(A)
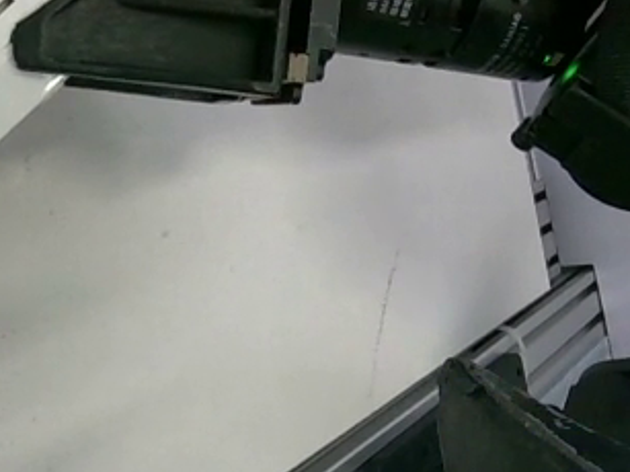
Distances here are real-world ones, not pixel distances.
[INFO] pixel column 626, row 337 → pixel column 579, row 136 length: 52.4 cm
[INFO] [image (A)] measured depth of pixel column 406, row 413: 49.9 cm
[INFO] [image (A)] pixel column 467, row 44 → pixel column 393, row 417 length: 26.4 cm
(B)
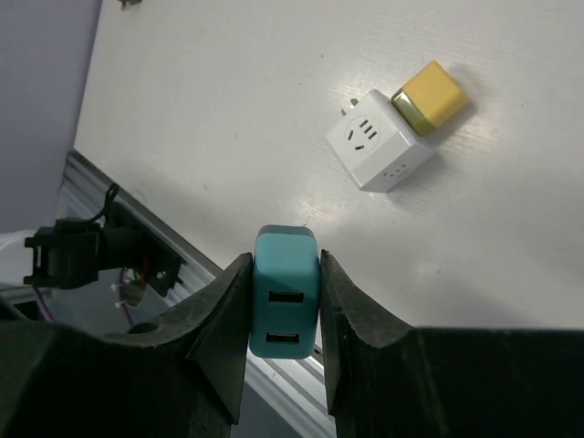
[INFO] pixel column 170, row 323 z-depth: 7.8 cm
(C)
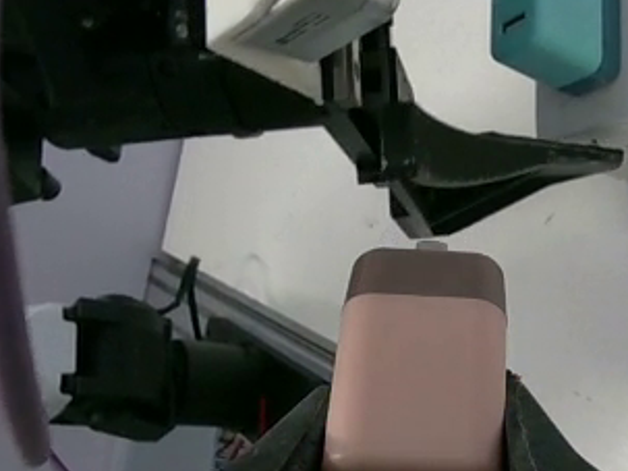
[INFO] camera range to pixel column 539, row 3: 27.5 cm
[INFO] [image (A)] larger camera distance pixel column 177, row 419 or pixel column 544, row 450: pixel column 177, row 419
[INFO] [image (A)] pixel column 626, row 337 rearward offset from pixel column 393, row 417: 27.4 cm
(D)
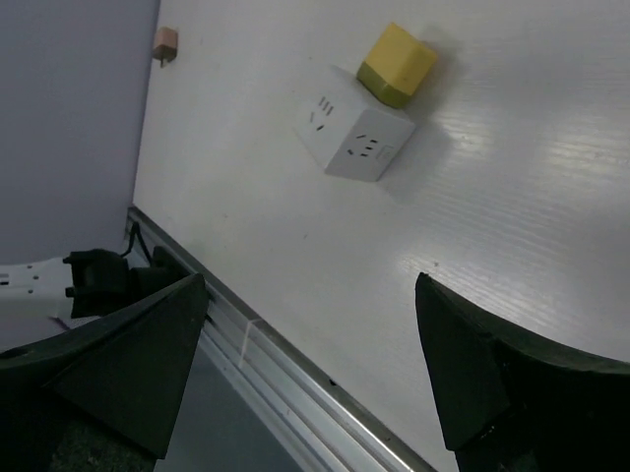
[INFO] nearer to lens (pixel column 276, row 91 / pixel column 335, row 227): pixel column 335, row 227
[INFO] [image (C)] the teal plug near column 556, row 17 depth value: 27.7 cm
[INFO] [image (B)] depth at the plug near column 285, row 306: 12.9 cm
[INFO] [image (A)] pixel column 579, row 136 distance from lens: 29.3 cm
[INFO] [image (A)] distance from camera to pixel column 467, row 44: 29.4 cm
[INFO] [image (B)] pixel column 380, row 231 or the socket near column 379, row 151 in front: the socket near column 379, row 151
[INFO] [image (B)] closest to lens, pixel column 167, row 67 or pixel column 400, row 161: pixel column 400, row 161
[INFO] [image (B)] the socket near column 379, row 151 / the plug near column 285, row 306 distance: 18.4 cm
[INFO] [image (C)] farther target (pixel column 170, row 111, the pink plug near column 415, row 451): pixel column 170, row 111
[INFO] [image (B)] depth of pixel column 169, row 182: 52.9 cm
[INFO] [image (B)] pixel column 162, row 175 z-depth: 53.8 cm
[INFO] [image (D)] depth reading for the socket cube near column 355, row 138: 27.0 cm
